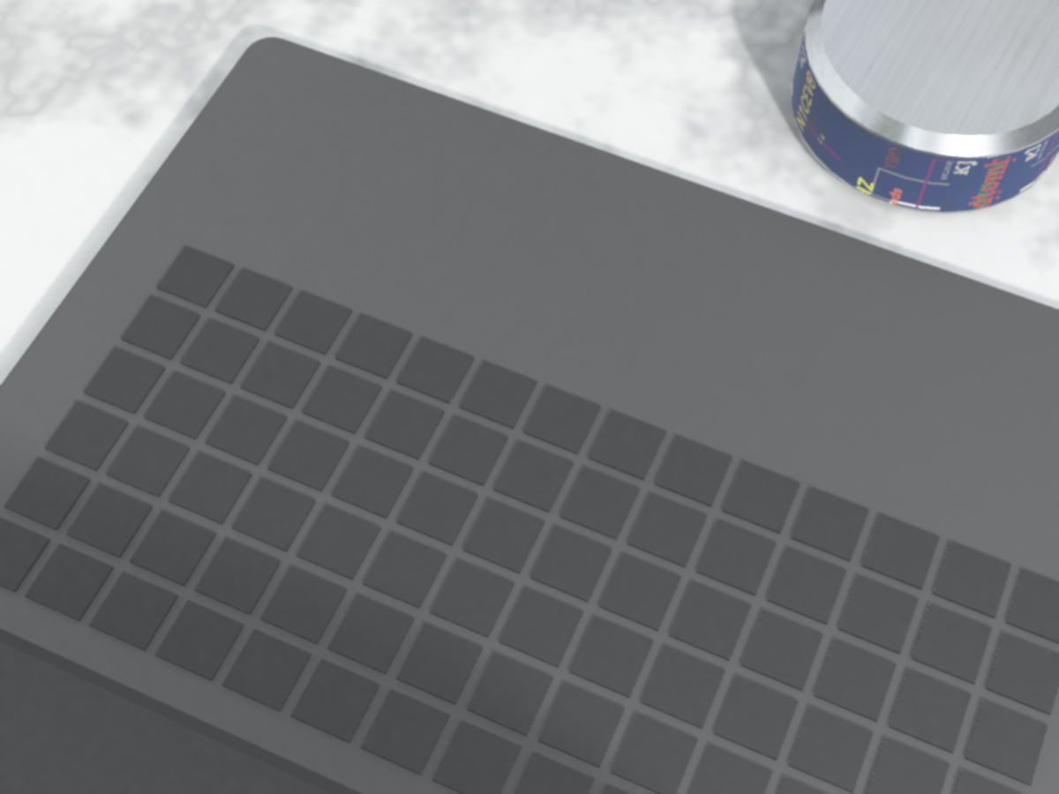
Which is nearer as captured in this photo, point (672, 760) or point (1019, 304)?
point (672, 760)

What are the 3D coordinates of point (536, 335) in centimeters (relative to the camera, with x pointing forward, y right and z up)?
(42.4, 0.2, 1.7)

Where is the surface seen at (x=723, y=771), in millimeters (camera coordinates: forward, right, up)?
(360, 46, -89)

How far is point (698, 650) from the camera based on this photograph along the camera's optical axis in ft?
1.236

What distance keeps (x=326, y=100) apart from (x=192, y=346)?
0.096 metres

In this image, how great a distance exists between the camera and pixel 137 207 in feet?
1.461

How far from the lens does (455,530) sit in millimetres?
392

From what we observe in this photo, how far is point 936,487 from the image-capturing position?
0.401 metres

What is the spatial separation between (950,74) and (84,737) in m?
0.300

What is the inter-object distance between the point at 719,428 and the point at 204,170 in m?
0.172

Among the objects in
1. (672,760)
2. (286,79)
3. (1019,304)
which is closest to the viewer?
(672,760)

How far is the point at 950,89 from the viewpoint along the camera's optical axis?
0.441 m

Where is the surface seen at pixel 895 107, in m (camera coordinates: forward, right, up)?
(0.437, 0.106, 0.084)

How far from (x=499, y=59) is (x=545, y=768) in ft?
0.782

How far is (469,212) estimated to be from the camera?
0.446 meters

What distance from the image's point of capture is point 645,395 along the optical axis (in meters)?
0.414

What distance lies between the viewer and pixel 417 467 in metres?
0.402

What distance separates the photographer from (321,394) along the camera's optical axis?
0.412 m

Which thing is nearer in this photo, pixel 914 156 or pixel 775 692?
pixel 775 692

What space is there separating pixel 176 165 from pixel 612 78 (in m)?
0.141

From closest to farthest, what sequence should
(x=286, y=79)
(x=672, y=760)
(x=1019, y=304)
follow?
(x=672, y=760), (x=1019, y=304), (x=286, y=79)

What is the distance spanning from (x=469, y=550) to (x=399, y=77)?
175 millimetres
